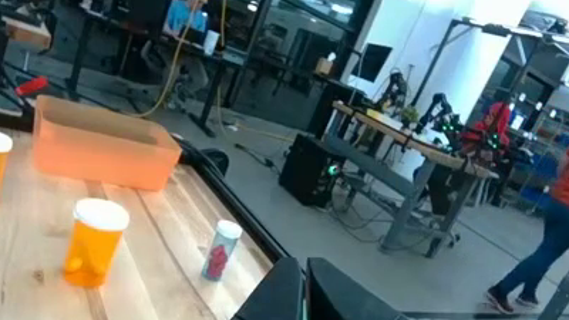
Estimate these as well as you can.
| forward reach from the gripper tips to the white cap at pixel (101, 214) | 10 inches |
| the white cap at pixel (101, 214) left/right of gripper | left |
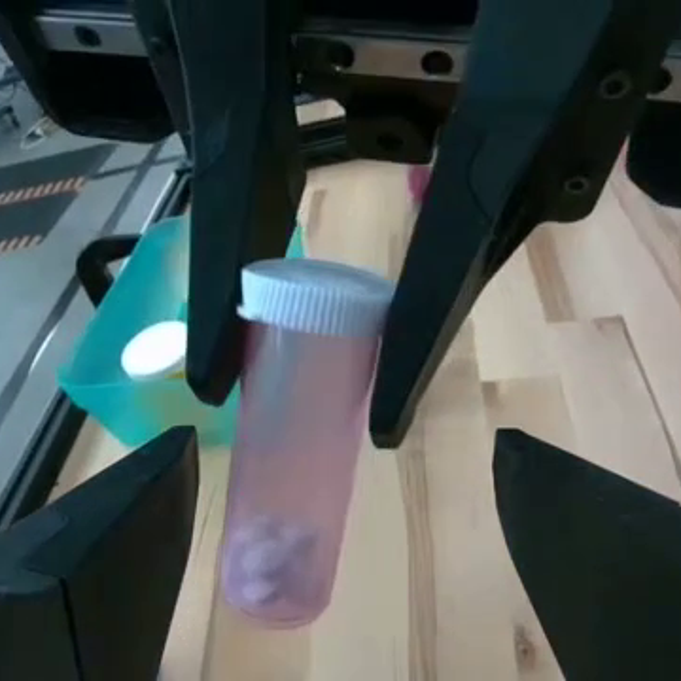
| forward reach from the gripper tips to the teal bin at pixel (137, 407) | 9 inches |
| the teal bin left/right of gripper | left |
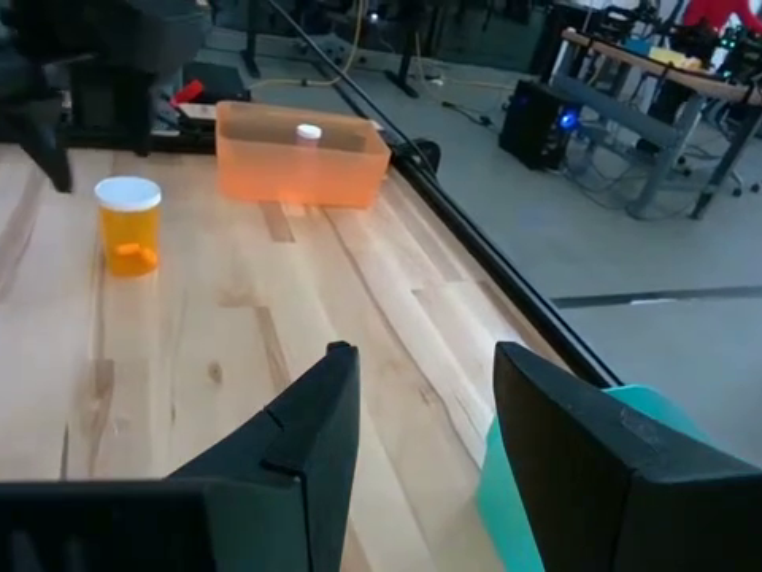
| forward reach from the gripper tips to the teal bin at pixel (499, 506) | 5 inches |
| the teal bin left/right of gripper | right |
